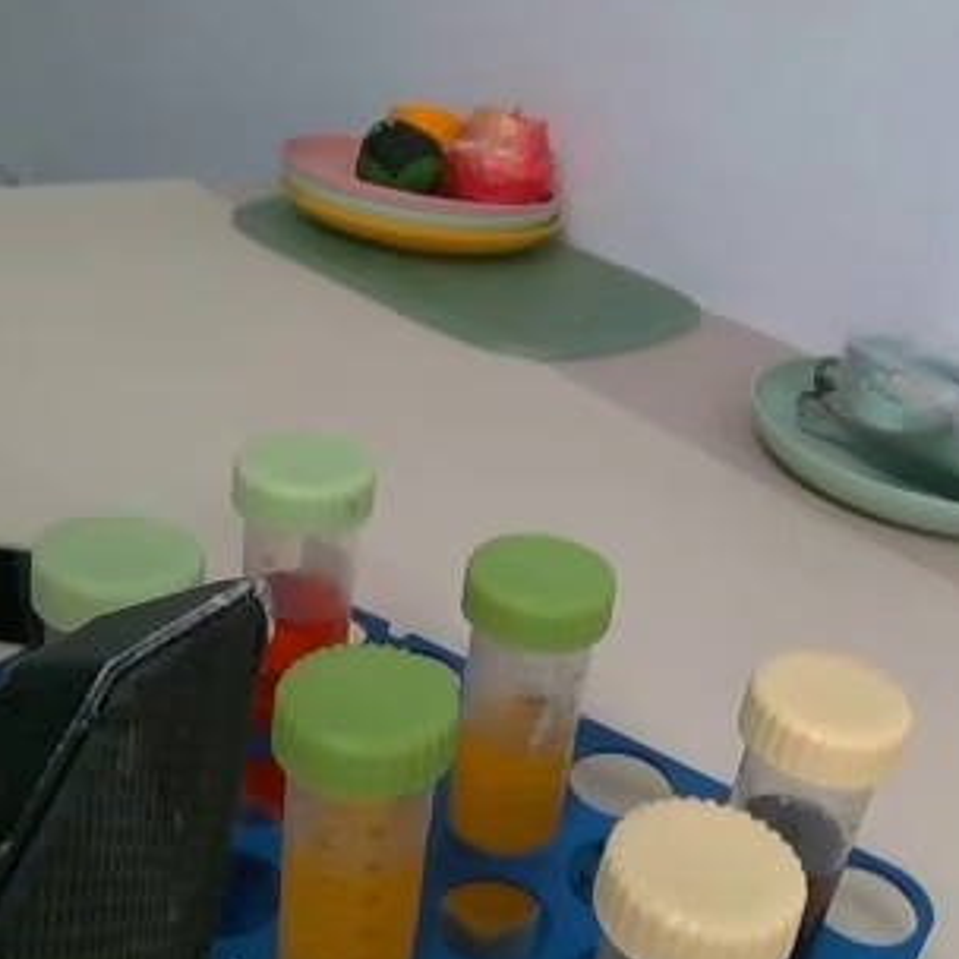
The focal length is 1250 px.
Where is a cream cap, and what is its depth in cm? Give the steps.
Pixel: (701, 891)
Endpoints: (602, 870), (798, 919)
Apparent size = √((798 - 602)² + (919 - 870)²) = 202 px
Physical size ≈ 3.3 cm
Distance from the camera = focal length × physical size / apparent size = 1250 × 3.3 / 202 = 20.4 cm
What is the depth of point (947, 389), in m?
0.596
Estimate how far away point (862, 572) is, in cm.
55.9
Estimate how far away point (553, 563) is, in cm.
28.5
